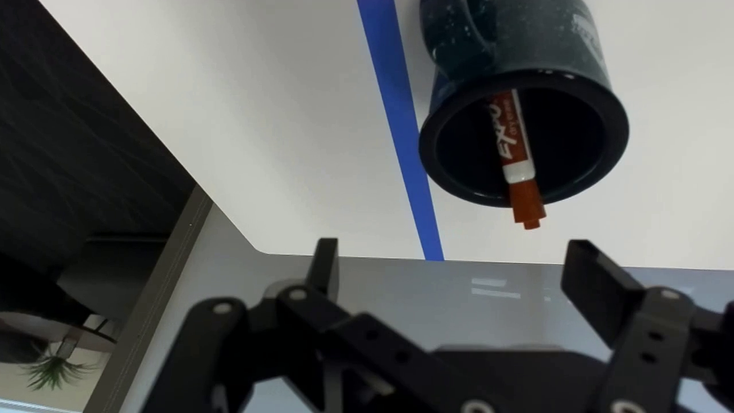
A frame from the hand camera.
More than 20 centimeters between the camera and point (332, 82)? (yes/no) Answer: Yes
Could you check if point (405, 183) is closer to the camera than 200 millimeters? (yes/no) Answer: No
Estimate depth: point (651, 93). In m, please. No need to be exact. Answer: I'd estimate 0.28 meters.
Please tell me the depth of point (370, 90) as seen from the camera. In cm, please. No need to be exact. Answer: 32 centimeters, roughly.
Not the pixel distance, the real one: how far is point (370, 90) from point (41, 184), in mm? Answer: Looks like 2459 millimeters.
